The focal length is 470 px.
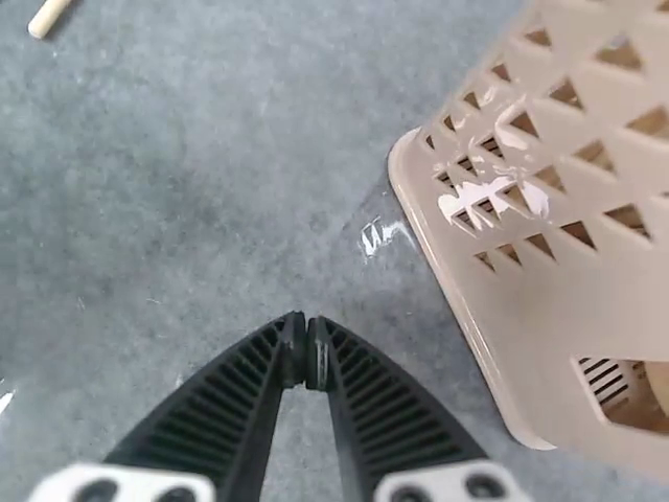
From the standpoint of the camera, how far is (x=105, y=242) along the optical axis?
0.17 meters

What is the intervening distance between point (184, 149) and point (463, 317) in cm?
12.9

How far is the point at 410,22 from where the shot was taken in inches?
8.68

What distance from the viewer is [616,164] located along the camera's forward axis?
10.0cm

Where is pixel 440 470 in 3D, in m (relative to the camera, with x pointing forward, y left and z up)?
(0.077, -0.016, -0.035)

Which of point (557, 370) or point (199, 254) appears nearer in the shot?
point (557, 370)

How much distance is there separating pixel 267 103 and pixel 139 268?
0.274 ft

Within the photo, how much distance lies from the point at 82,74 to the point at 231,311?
0.11 meters

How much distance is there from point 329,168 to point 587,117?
4.40 inches

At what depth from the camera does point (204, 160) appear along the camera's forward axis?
185mm

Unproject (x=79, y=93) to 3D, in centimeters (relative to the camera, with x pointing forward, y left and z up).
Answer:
(17.9, 10.0, 6.0)

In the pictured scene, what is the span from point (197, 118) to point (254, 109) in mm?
23

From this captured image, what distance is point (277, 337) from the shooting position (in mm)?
121

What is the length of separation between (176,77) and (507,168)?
0.440ft

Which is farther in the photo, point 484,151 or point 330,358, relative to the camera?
point 484,151

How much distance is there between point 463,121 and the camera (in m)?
0.14

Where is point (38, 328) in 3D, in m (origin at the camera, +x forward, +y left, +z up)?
(0.161, 0.104, -0.026)

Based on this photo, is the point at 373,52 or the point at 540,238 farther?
the point at 373,52

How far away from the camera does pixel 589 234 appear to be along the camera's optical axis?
0.12m

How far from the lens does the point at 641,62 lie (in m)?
0.09

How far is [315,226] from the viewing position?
191mm

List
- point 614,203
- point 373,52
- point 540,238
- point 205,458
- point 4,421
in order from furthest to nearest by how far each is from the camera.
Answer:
point 373,52 > point 4,421 > point 540,238 > point 614,203 > point 205,458

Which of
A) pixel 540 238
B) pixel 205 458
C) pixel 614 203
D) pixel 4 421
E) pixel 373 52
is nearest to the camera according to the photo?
pixel 205 458
